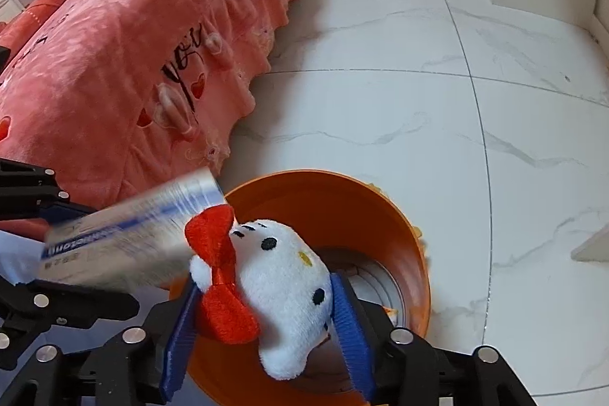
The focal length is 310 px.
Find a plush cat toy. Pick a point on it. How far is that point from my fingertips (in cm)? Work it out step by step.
Where the fingertips would meet: pixel (264, 285), depth ≈ 12.9 cm
Plush cat toy: pixel (261, 280), depth ≈ 10.6 cm
Ahead = object depth - fingertip depth = 10.6 - 12.9 = -2.3 cm
Right of the fingertips ≈ -0.1 cm
Down from the fingertips ≈ -0.9 cm
Total distance = √(ahead² + right² + down²) = √((-2.3)² + (-0.1)² + (-0.9)²) = 2.5 cm
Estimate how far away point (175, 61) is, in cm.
50.2
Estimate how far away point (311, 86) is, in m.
0.830
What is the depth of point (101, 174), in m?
0.385
